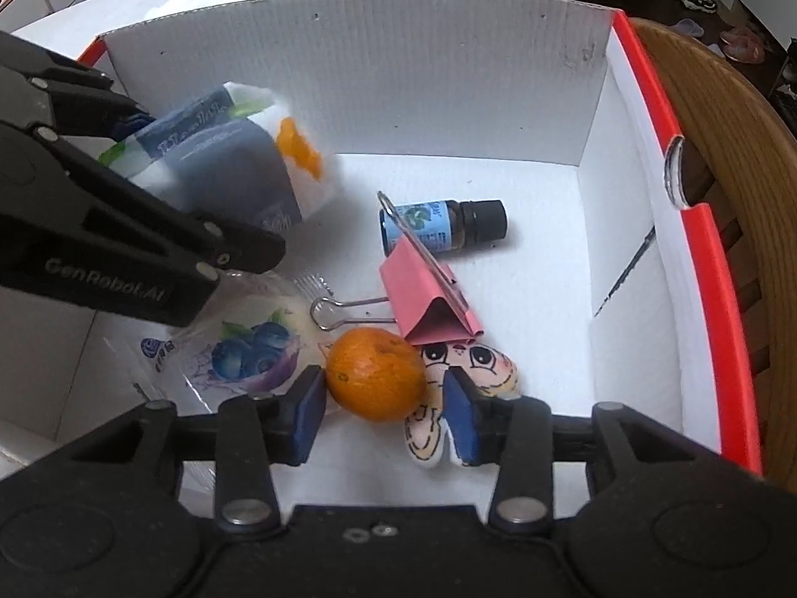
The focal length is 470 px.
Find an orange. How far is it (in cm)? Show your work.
Position in the image: (376, 378)
Endpoints: (330, 351), (423, 398)
Size in pixels = √((423 − 330)² + (398 − 351)²) = 104 px
Real size ≈ 3.2 cm
Distance from the camera = focal length × real size / size in pixels = 470 × 3.2 / 104 = 14.5 cm
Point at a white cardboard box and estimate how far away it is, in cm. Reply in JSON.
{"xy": [537, 104], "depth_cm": 22.5}
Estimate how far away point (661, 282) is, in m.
0.133
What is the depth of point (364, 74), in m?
0.226
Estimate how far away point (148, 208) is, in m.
0.119
